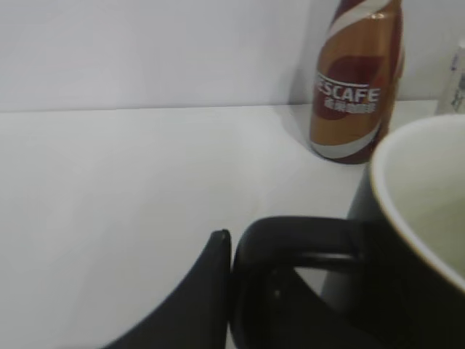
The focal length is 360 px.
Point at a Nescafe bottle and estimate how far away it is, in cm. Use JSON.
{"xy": [357, 79], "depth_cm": 22.7}
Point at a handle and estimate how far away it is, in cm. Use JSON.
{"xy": [298, 246], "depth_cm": 8.0}
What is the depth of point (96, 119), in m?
0.33
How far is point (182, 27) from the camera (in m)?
0.30
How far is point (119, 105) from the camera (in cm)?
34.4
